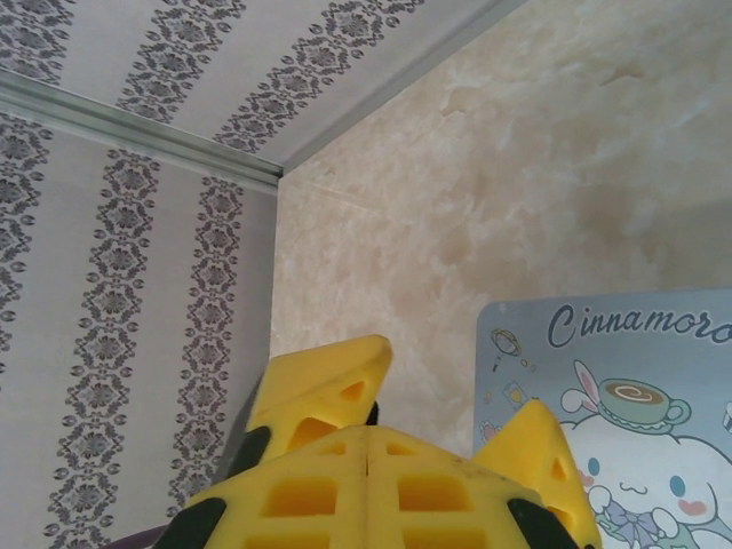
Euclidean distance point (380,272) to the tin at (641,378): 305 millimetres
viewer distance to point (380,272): 483 millimetres
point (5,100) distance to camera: 545 millimetres
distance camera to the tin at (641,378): 203 millimetres
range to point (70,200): 581 millimetres
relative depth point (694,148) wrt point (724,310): 84 millimetres
